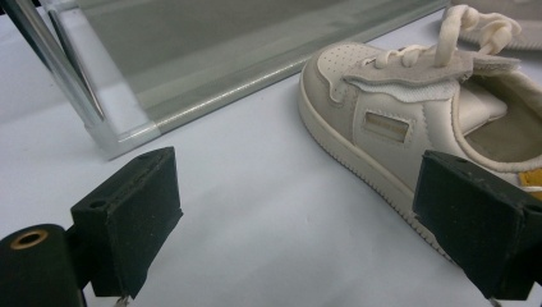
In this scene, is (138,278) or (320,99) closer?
(138,278)

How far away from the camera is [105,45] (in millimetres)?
263

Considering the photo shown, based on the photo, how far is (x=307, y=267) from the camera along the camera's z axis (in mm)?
127

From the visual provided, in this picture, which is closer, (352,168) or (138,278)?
(138,278)

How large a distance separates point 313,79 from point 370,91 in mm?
47

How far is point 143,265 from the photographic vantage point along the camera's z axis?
0.243 ft

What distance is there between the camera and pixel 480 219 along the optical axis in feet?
0.226

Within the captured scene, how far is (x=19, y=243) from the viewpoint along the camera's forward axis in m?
0.060

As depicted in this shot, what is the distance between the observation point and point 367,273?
0.409 feet

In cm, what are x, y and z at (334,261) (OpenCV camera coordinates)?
(2.9, 5.0, 12.8)

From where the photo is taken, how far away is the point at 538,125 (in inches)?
4.72

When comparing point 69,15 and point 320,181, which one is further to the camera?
point 69,15

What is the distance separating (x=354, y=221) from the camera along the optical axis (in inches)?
5.56

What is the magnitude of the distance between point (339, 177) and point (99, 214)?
0.125m

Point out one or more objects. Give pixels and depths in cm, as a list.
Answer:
- rack [60, 70]: 12.8 cm

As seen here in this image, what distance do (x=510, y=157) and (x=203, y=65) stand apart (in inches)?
8.33

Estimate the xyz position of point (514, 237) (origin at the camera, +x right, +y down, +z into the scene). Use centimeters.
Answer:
(5.3, 1.8, 6.0)

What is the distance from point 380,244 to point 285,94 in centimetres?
12.5
